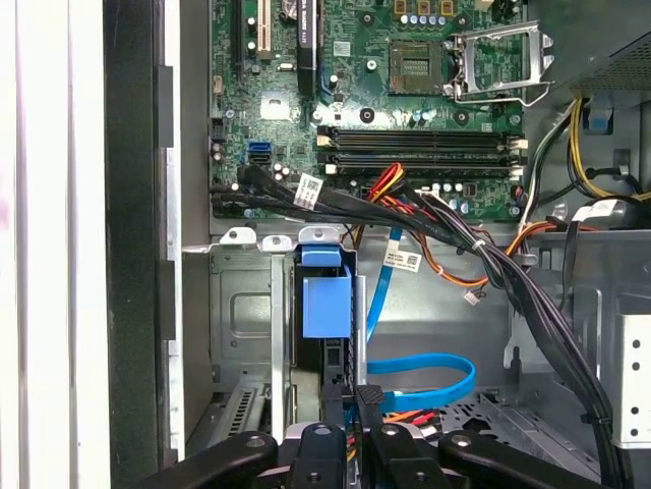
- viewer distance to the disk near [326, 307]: 17 cm
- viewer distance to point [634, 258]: 21 cm
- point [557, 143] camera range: 32 cm
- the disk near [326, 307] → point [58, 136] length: 28 cm
